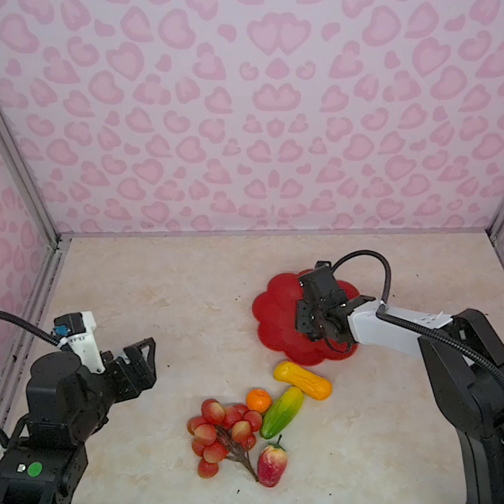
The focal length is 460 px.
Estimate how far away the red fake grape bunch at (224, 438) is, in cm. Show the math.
True size ~ 11.5 cm
Edge pixels: (193, 438), (255, 438)
Size in pixels = 255 - 193 = 62 px
Depth = focal length * true size / size in pixels = 460 * 11.5 / 62 = 85.3 cm
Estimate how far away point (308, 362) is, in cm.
94.2
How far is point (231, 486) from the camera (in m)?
0.830
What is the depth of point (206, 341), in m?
1.029
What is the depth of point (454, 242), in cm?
122.2
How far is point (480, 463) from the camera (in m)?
0.603
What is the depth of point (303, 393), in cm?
91.6
